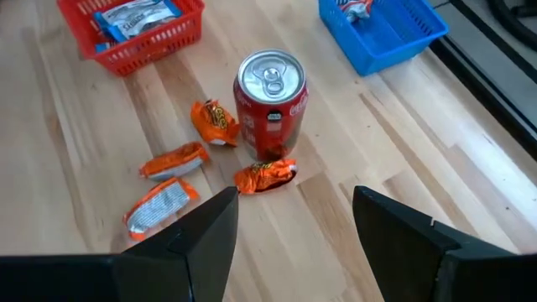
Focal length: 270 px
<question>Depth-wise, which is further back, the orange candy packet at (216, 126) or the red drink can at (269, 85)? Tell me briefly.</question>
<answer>The orange candy packet, I'd say.</answer>
